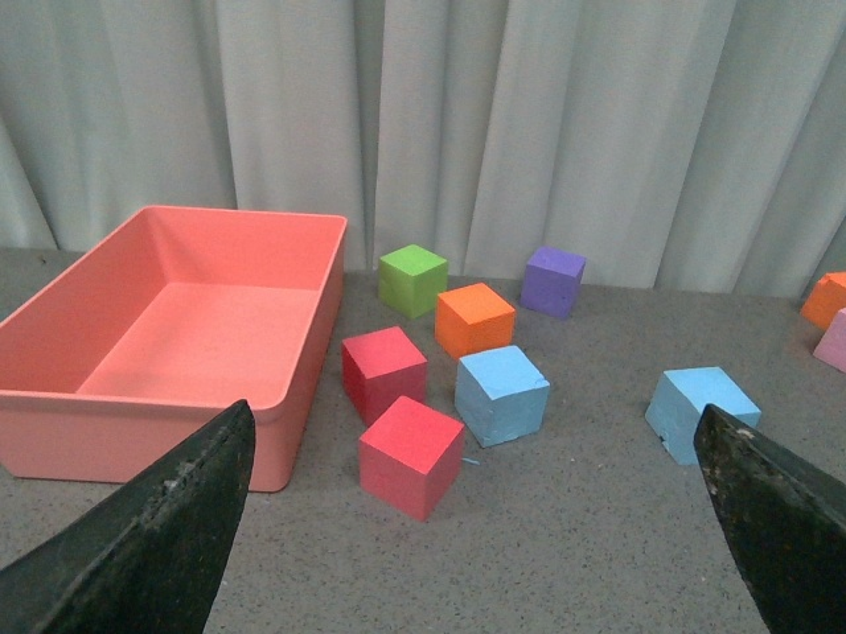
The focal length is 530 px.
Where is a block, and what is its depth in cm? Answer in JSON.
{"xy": [410, 449], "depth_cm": 38.7}
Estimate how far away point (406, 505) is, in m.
0.402
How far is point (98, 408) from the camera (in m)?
0.356
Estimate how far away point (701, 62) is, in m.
0.575
